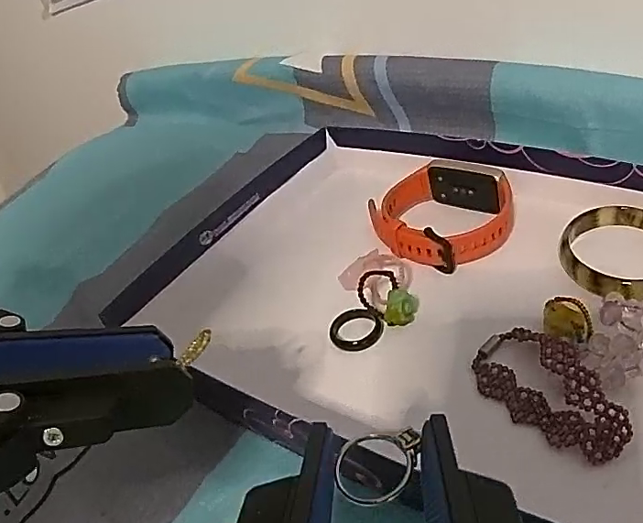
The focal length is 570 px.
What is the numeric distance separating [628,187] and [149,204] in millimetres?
312

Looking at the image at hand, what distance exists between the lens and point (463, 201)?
0.29 meters

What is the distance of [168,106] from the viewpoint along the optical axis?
557 mm

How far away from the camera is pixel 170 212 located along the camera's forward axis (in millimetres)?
371

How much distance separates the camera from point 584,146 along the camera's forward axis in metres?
0.32

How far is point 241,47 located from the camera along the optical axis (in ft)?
1.62

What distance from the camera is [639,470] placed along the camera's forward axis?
0.15 m

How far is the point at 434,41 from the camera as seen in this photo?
373 millimetres

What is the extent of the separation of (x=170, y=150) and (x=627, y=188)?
369 mm

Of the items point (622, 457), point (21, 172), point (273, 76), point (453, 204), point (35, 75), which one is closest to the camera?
point (622, 457)

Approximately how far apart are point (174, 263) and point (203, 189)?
11.9cm

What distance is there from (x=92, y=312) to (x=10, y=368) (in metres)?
0.17

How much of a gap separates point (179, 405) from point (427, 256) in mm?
150

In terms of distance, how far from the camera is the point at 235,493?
193 mm

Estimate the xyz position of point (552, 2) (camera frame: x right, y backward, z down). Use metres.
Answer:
(0.139, -0.302, -0.164)

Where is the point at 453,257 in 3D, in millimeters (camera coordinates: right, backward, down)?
(59, -247, -2)

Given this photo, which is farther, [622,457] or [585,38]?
[585,38]

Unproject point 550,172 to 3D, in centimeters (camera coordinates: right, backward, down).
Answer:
(11.7, -27.1, -4.7)

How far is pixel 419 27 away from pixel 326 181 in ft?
0.45

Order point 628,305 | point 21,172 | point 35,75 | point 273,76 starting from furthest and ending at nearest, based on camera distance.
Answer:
1. point 21,172
2. point 35,75
3. point 273,76
4. point 628,305

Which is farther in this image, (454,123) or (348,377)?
(454,123)

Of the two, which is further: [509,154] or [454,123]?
[454,123]

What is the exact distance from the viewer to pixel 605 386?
172 millimetres
